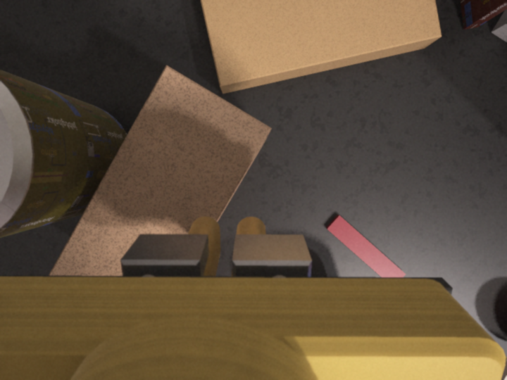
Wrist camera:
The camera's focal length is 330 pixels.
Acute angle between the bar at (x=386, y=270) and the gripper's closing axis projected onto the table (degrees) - 41 degrees
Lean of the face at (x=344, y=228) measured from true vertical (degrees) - 90 degrees
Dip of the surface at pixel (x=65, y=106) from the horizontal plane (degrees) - 90 degrees
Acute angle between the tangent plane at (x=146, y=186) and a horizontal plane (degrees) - 0 degrees
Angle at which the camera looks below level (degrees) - 86 degrees
